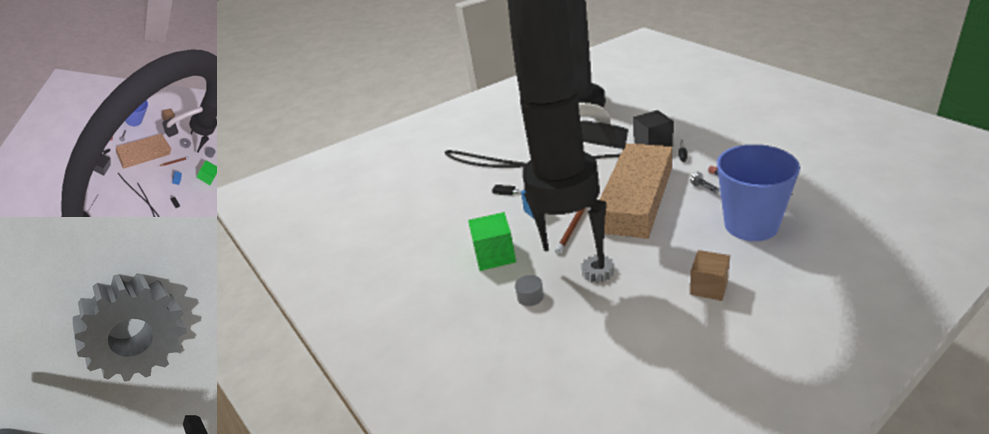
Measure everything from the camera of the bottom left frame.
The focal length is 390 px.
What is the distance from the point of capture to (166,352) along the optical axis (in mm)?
132

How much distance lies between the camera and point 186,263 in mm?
128

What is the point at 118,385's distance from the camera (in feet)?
0.50

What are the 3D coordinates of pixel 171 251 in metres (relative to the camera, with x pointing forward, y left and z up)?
(0.124, -0.019, 0.023)

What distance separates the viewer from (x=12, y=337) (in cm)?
13.2

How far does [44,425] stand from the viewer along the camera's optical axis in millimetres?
157

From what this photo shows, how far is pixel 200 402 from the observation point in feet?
0.53

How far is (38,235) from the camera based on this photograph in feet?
0.38

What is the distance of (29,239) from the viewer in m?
0.12

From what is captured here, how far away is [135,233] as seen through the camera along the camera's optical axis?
0.12 metres
